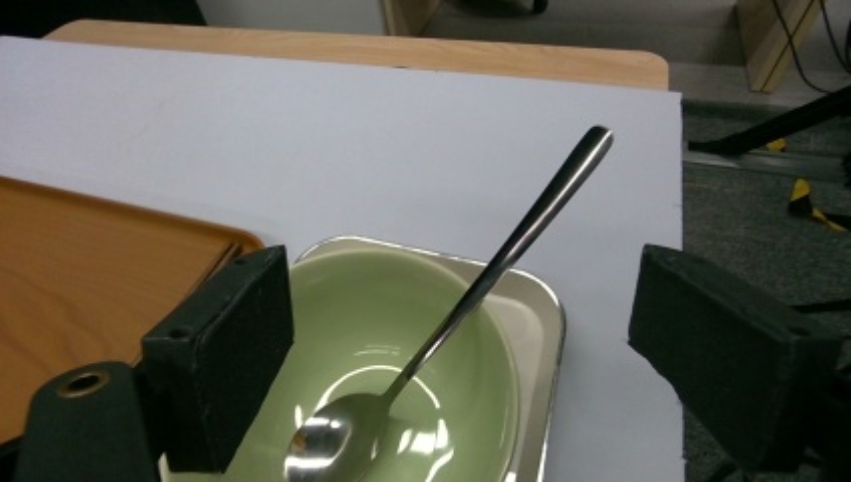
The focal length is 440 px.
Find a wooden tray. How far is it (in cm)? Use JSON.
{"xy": [105, 262], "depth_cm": 28.5}
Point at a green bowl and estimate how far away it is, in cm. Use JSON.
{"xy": [374, 296], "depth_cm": 19.2}
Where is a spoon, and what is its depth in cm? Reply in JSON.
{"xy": [332, 452], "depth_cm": 17.3}
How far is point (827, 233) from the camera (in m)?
0.933
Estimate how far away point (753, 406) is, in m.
0.066
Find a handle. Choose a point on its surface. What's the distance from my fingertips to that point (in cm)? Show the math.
Where the fingertips would meet: at (459, 266), depth ≈ 11.2 cm
Handle: at (593, 147), depth ≈ 13.6 cm
Ahead = object depth - fingertip depth = 13.6 - 11.2 = 2.4 cm
Right of the fingertips ≈ 4.4 cm
Down from the fingertips ≈ -3.6 cm
Total distance = sqrt(ahead^2 + right^2 + down^2) = sqrt(2.4^2 + 4.4^2 + (-3.6)^2) = 6.2 cm
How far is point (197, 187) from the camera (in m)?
0.327
